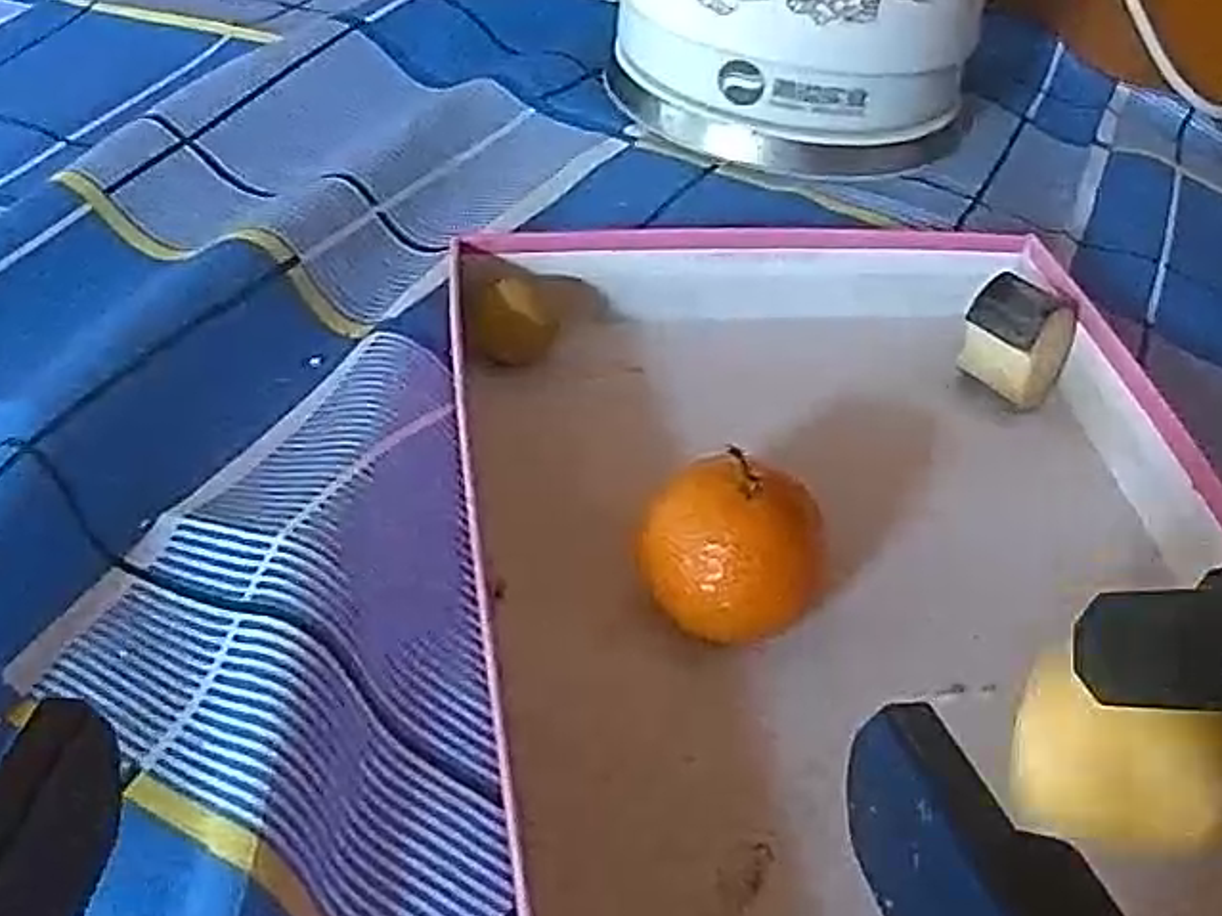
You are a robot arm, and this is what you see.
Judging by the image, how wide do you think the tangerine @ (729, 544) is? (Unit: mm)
41 millimetres
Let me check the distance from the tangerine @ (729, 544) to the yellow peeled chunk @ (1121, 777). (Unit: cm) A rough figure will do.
10 centimetres
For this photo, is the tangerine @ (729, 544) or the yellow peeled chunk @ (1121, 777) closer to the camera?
the yellow peeled chunk
